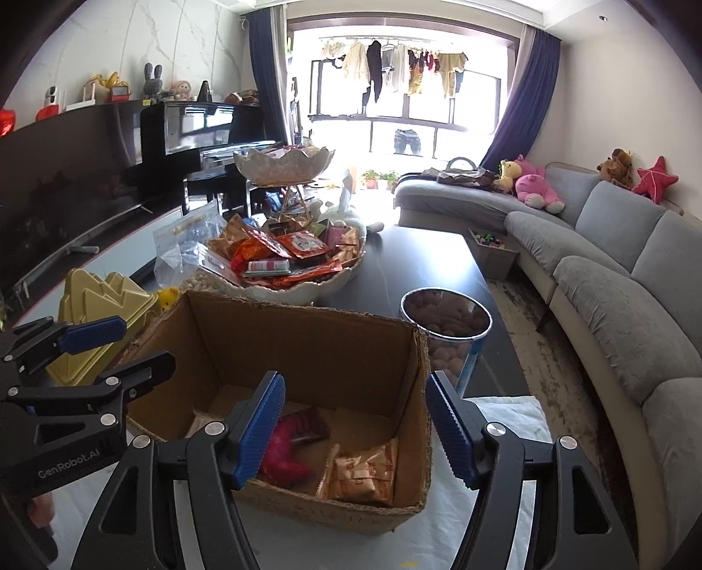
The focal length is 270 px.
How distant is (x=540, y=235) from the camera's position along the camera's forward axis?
1073 millimetres

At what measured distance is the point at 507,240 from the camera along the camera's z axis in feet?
4.795

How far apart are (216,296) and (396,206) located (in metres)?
1.684

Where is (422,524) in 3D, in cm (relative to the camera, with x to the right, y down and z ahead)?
(6.5, 21.5, 19.1)

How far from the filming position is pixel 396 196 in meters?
1.701

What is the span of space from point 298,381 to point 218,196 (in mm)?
2031

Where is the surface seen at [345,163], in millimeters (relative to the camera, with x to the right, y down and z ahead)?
(-132, -1994, 3540)

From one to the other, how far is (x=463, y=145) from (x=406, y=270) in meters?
3.532

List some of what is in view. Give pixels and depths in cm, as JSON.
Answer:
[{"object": "dark maroon packet", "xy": [307, 423], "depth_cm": 27.5}, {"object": "red-pink packet", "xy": [280, 454], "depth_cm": 22.4}, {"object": "open cardboard box", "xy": [307, 333], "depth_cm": 23.4}, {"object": "white scalloped bowl", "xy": [307, 287], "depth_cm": 34.4}, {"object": "orange packet", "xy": [363, 471], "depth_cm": 19.6}]

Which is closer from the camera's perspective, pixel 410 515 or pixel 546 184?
pixel 410 515

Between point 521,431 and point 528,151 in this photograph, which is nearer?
point 521,431

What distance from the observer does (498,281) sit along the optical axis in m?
1.445

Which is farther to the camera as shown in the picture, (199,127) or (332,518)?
(199,127)

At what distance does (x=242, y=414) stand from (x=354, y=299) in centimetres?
43.8

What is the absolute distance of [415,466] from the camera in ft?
0.448

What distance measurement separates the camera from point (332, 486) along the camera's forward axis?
19.0 cm

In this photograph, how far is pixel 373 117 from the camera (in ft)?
10.535

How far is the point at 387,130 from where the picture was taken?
331.8 cm
